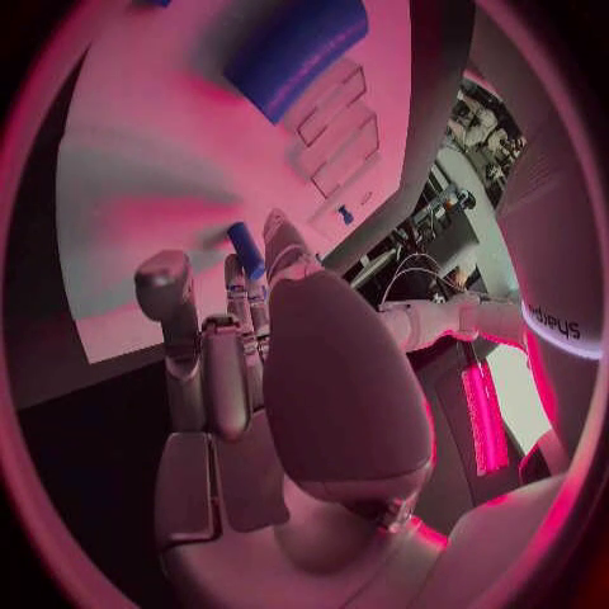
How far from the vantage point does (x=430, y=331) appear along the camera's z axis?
14.57 inches

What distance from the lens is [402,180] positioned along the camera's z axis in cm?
27.3

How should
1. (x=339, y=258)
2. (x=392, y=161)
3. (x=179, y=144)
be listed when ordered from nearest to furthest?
(x=179, y=144), (x=392, y=161), (x=339, y=258)

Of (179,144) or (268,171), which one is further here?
(268,171)

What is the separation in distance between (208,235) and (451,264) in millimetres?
1721

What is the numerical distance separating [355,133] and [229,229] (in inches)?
4.62

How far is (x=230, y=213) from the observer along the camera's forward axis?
120 millimetres

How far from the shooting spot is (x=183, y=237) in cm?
10.4

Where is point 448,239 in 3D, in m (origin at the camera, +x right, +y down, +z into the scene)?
(1.257, -0.440, 1.095)

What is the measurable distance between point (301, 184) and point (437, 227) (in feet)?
5.358

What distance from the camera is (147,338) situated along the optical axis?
17.0 cm

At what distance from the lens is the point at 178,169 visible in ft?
0.225

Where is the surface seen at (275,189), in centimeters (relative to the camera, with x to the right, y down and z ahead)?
(-2.1, -7.8, 13.2)

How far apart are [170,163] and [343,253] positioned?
42.0 cm

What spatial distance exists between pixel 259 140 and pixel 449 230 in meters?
1.682

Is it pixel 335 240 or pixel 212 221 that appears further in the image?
pixel 335 240

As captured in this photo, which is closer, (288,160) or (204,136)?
(204,136)

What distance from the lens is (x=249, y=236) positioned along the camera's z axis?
12.5 cm

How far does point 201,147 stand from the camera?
0.230ft

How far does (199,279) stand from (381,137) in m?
0.225

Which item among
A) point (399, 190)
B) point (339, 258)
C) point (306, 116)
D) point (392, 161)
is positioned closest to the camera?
point (306, 116)

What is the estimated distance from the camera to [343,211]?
209 mm

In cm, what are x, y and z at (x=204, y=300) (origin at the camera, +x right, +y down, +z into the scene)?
(-11.5, -0.3, 18.7)
